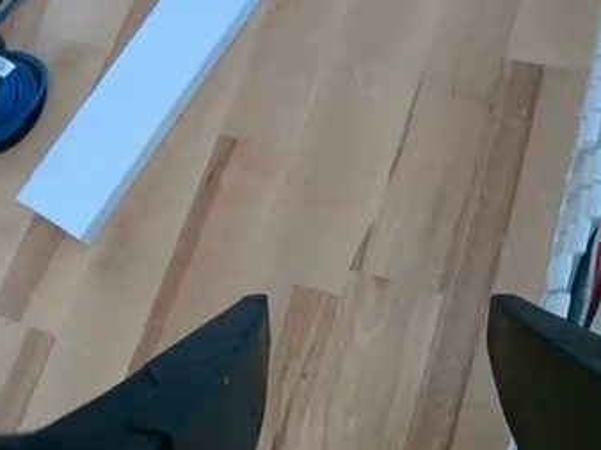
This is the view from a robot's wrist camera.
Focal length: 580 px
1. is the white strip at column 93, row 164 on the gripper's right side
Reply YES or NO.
NO
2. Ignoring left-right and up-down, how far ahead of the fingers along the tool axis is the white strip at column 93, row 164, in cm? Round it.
20
